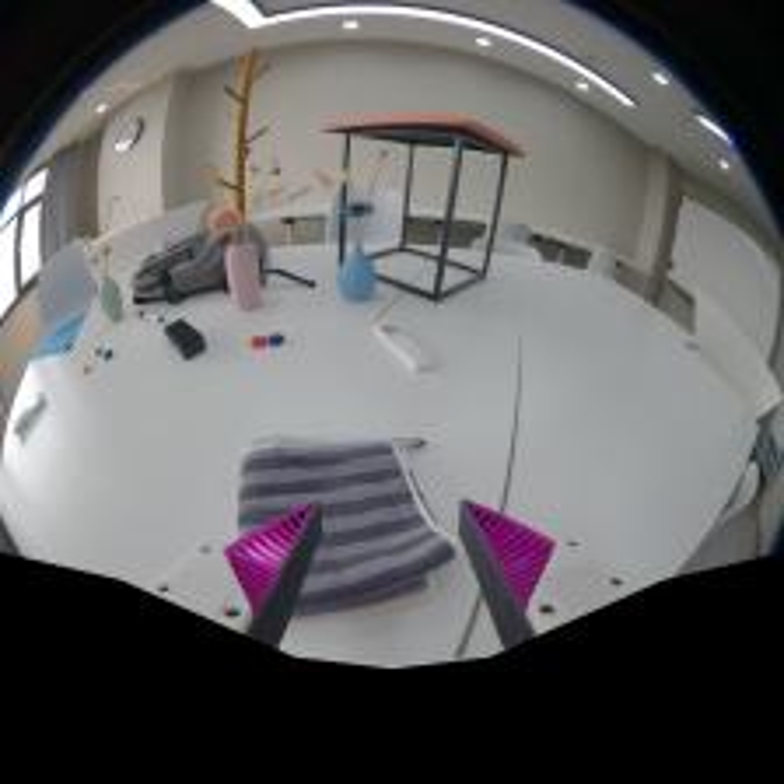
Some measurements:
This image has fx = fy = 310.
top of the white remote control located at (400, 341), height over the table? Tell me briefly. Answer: Its top is 0.015 m up.
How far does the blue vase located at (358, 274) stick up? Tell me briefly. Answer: It's 0.119 m tall.
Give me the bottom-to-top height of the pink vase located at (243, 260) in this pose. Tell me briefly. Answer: I'd say 0.146 m.
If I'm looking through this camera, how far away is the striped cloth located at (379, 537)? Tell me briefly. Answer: About 0.264 m.
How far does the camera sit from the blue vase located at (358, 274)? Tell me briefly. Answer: The depth is 0.633 m.
